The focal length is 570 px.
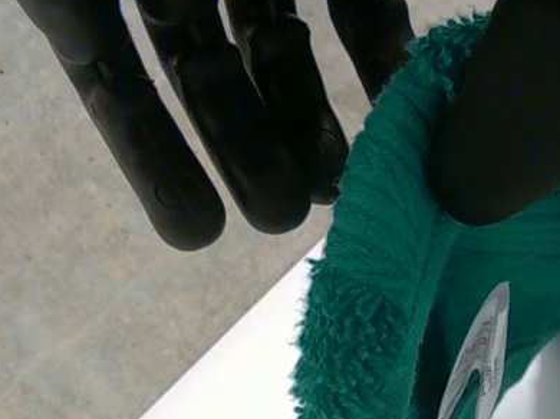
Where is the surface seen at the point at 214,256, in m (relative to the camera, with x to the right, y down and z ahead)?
(-0.077, 0.057, 0.686)

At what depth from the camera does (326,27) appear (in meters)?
0.691

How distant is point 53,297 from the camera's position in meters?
0.653

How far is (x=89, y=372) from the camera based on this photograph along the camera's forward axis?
2.188ft

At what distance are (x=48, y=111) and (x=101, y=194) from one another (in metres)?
0.103

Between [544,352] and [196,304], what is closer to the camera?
[544,352]

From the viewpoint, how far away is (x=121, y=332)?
0.670m

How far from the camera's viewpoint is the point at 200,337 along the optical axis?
2.260 ft

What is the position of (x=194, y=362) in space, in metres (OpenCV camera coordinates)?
(-0.102, 0.186, 0.688)

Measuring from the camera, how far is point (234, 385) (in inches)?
21.00

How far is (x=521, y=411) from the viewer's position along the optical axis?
24.7cm

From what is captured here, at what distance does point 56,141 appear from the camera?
642mm

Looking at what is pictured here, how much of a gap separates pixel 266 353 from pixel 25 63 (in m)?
0.397

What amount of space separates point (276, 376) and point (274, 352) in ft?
0.157

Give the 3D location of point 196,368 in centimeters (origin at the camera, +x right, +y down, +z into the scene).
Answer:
(-9.8, 18.8, 67.1)

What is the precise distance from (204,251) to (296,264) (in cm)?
11.3

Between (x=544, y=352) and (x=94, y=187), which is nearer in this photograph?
(x=544, y=352)

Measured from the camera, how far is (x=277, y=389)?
45.4 cm

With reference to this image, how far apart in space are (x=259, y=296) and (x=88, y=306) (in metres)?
0.195

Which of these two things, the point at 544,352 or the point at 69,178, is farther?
the point at 69,178

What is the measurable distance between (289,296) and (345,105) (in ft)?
0.820
